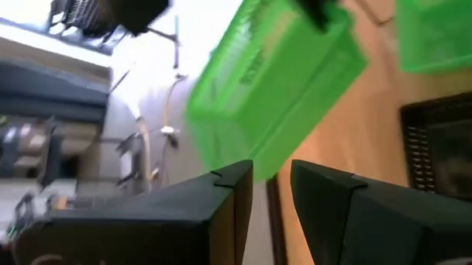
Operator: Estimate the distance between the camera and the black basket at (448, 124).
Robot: About 27.6 cm.
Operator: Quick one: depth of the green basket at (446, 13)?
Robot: About 31.2 cm.
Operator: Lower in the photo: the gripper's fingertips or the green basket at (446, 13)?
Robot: The gripper's fingertips.
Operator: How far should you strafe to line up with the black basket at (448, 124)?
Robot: Right 21.0 cm.
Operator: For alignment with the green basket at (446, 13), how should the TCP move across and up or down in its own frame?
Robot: Right 23.7 cm, up 8.4 cm.
